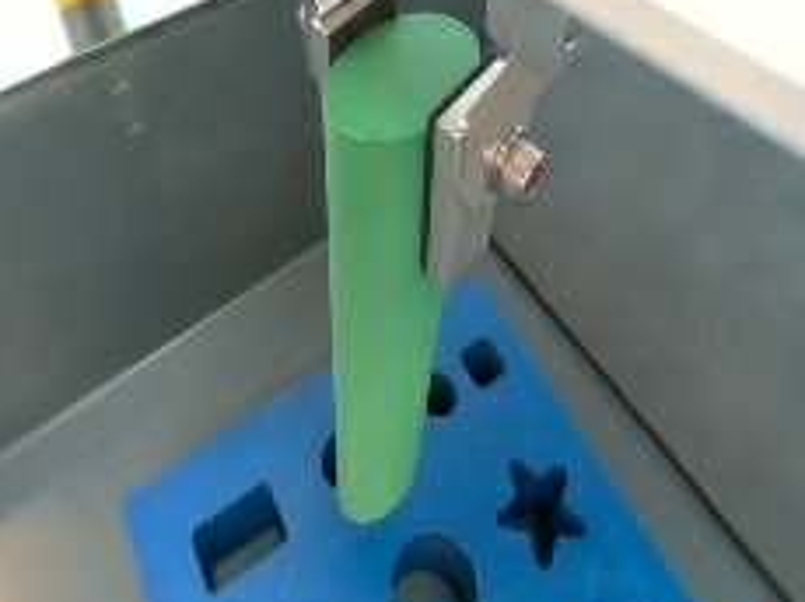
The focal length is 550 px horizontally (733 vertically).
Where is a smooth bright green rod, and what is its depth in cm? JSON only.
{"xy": [379, 96], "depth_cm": 11.6}
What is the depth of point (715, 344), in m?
0.333
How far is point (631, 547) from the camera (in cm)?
27.6
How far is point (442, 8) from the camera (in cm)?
39.8
